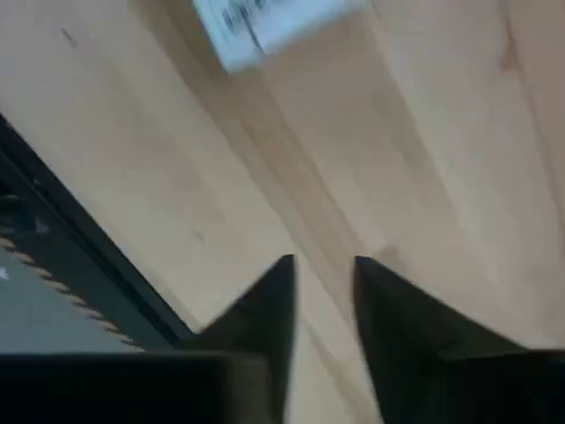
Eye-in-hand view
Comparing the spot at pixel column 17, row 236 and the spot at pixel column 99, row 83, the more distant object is the spot at pixel column 17, row 236.
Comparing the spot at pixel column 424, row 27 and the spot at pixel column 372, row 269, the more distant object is the spot at pixel column 424, row 27.
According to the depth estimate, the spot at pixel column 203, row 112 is 15.4 cm from the camera.
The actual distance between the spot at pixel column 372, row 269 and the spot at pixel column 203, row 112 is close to 9.6 cm.
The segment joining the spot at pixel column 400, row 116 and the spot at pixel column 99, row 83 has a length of 11.9 cm.
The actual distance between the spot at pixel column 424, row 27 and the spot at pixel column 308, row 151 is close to 6.3 cm.
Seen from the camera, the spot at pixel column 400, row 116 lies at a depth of 15.3 cm.
